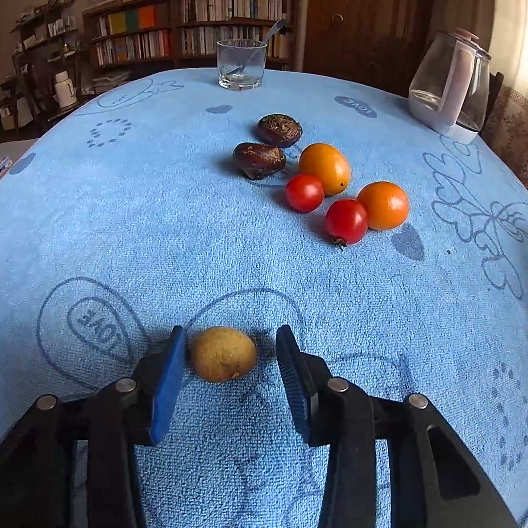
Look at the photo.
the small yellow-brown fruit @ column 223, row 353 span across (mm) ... 27
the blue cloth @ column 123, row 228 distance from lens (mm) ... 172
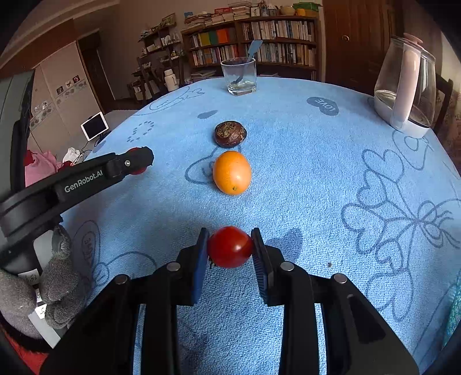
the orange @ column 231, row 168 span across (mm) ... 36
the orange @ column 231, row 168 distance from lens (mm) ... 154
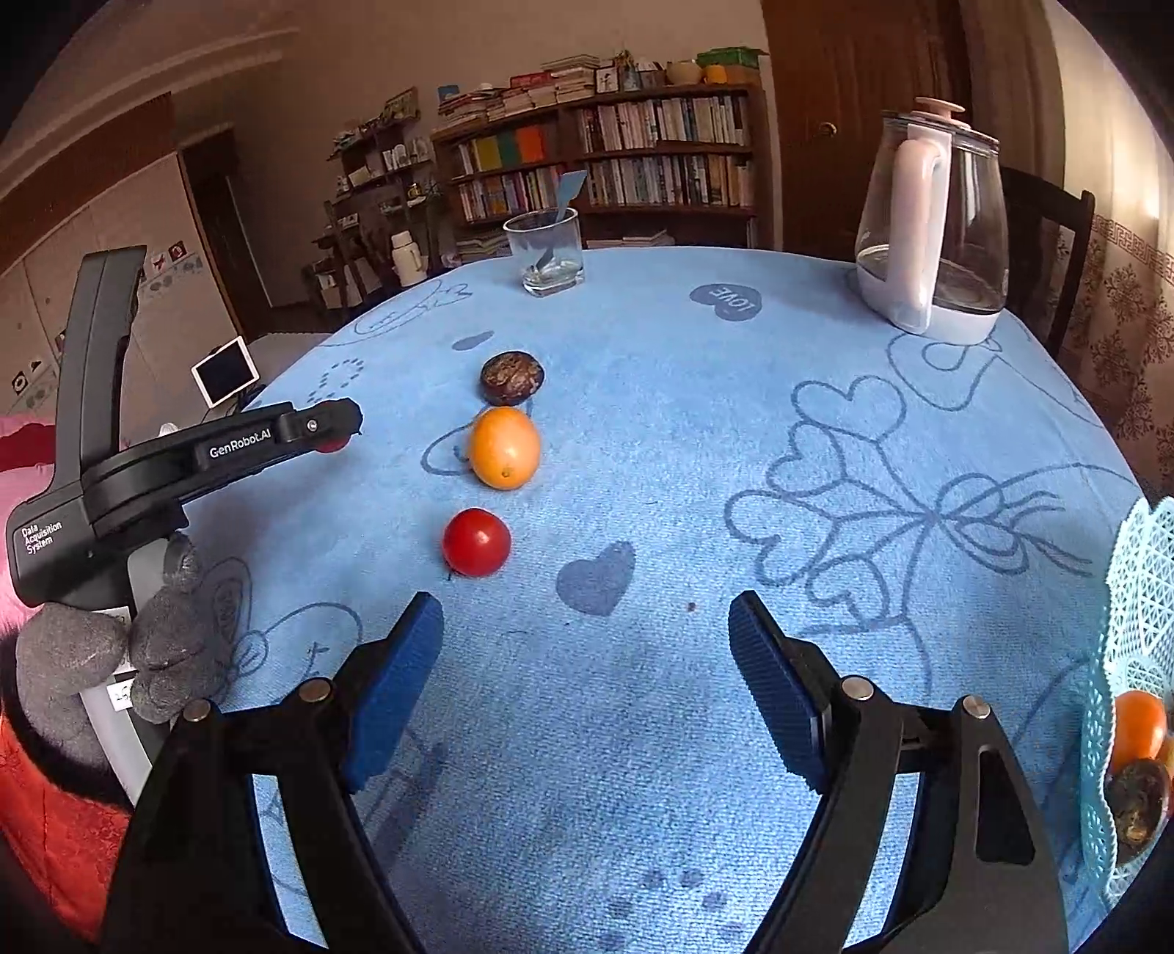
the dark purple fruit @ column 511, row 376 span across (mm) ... 39
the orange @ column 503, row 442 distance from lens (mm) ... 209
